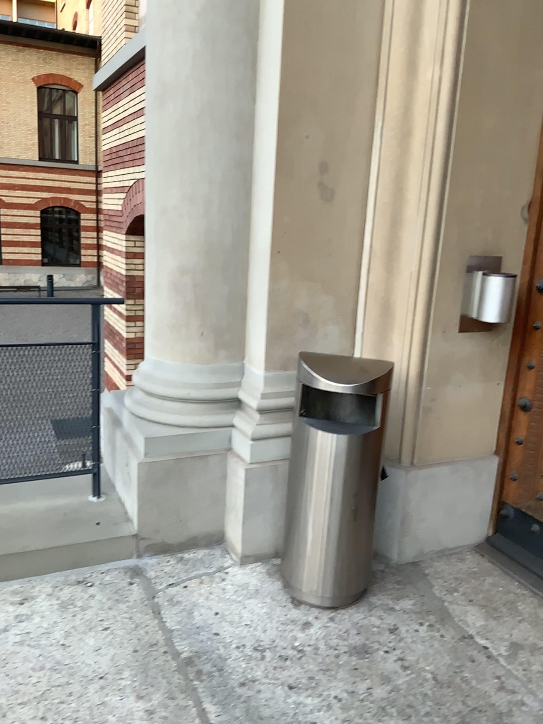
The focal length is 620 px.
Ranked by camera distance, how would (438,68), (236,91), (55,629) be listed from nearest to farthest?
(55,629) → (438,68) → (236,91)

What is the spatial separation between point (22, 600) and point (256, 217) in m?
1.91

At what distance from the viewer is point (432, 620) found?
259cm

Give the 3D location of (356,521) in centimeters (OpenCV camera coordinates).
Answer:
(36, 68, 266)

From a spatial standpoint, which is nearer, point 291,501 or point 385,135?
point 385,135

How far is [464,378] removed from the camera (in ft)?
9.70

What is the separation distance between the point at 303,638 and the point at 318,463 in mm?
676

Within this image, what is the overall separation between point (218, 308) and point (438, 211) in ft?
3.56

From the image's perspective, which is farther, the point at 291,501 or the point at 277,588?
the point at 291,501

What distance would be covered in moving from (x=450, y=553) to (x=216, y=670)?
1423 millimetres

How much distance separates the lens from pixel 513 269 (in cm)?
295

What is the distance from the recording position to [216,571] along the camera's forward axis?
9.26 feet

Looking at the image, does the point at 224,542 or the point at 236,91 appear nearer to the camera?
the point at 236,91

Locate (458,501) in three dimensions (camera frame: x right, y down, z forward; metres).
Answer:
(0.93, 0.69, 3.10)

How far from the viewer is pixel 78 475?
3224 millimetres

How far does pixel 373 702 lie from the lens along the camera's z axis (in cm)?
211

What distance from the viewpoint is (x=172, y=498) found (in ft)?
9.66

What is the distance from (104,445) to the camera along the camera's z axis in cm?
343

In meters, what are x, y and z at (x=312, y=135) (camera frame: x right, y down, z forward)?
(0.18, -1.00, 2.76)

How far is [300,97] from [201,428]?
1558mm

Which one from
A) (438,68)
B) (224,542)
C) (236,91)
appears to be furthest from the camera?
(224,542)

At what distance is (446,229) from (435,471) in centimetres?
114

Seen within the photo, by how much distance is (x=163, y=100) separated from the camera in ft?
9.33
